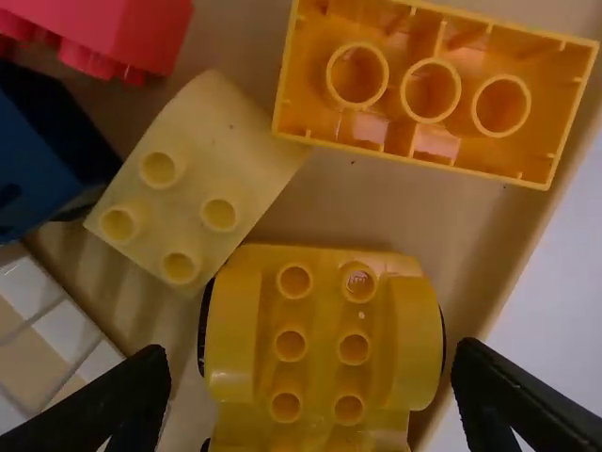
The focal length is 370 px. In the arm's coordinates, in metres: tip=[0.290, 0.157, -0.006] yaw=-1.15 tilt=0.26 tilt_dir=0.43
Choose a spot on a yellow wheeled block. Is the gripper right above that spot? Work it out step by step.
Yellow wheeled block: pixel (320, 321)
Going straight down, the gripper lands at: (310, 362)
Offset right in the picture ≈ 0.002 m
Offset up in the picture ≈ 0.012 m
Picture right, in the arm's axes = (cos(yaw), sin(yaw)) = (cos(-1.15), sin(-1.15)) = (0.408, -0.913)
Picture up, in the arm's axes = (-sin(yaw), cos(yaw)) = (0.913, 0.408)
Move = offset right × picture right + offset up × picture up = 0.002 × (0.408, -0.913) + 0.012 × (0.913, 0.408) = (0.012, 0.003) m
Target = tip + move = (0.290, 0.157) + (0.012, 0.003) = (0.302, 0.160) m
Distance to move = √(0.012² + 0.003²) = 0.012 m
Lined up (within 0.02 m)? 0.012 < 0.02, so yes
